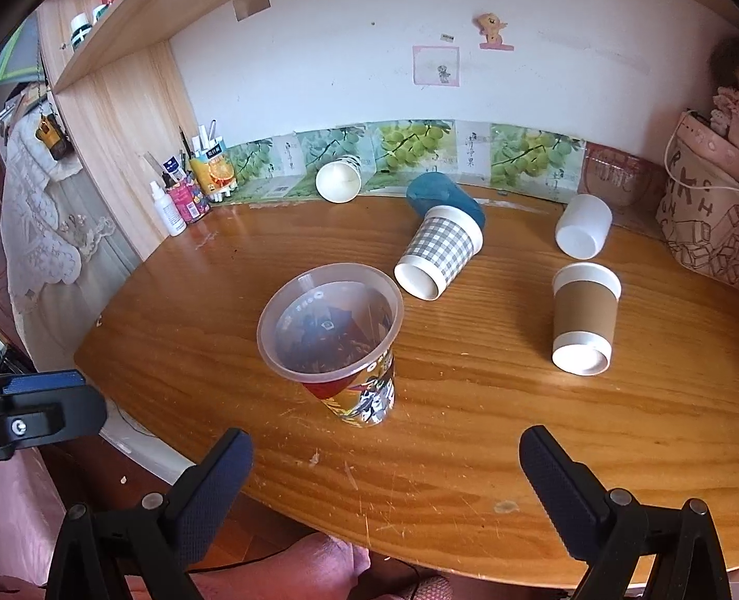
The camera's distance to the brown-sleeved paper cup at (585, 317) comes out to twenty-two centimetres.
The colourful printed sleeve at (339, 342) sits twenty-five centimetres from the camera.
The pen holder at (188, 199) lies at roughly fifty-eight centimetres from the camera.
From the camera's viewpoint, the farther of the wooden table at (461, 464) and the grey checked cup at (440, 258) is the grey checked cup.
